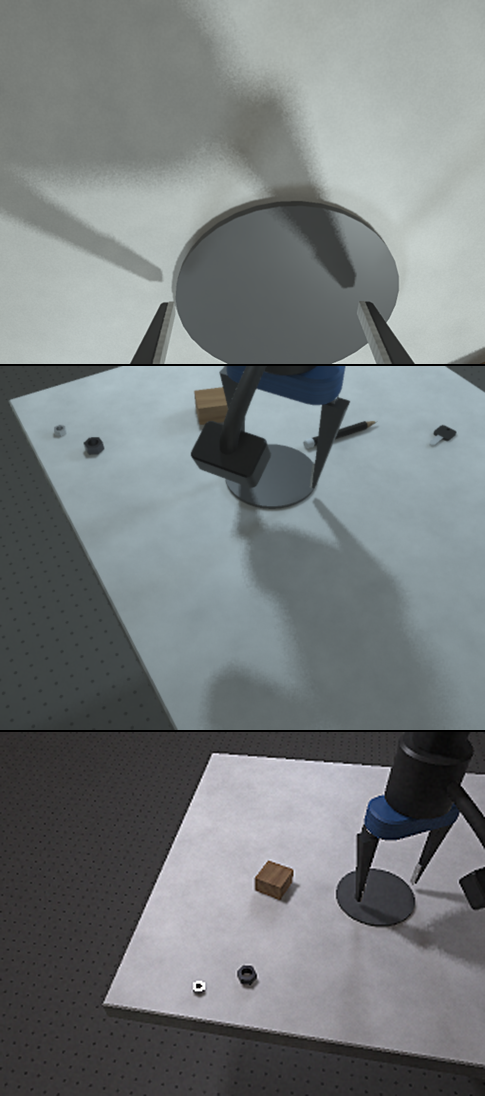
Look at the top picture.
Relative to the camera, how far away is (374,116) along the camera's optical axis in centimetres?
12.3

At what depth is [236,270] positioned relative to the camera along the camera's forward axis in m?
0.148

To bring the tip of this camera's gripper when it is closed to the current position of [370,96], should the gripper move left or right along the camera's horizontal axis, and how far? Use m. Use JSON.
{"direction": "right", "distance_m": 0.034}

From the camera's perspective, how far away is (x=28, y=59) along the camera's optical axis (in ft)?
0.368

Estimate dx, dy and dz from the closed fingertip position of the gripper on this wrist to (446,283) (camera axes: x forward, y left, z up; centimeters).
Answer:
(1.3, -8.4, 0.6)

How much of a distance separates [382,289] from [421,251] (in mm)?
24

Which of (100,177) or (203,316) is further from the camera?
(203,316)

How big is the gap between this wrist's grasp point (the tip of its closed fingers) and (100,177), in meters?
0.086

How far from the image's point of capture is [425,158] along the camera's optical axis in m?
0.130

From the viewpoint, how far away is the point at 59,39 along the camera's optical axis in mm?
110

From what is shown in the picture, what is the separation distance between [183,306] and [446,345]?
137 millimetres

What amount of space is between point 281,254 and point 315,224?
0.020 m

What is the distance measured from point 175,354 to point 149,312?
0.104 ft

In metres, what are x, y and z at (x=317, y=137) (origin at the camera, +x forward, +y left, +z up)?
(0.126, -0.028, 0.016)

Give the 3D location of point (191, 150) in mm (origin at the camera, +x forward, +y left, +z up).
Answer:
(127, 19, 12)

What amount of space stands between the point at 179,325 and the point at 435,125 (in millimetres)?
142

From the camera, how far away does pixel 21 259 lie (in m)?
0.148

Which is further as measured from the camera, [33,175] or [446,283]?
[446,283]

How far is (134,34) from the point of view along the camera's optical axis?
10.9 centimetres

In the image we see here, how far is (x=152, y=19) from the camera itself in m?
0.108

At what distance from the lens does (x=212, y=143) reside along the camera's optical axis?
126mm

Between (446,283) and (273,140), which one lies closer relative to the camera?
(273,140)

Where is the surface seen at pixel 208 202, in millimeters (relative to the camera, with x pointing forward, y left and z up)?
(137, 13, -8)

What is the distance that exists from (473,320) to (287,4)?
0.560ft
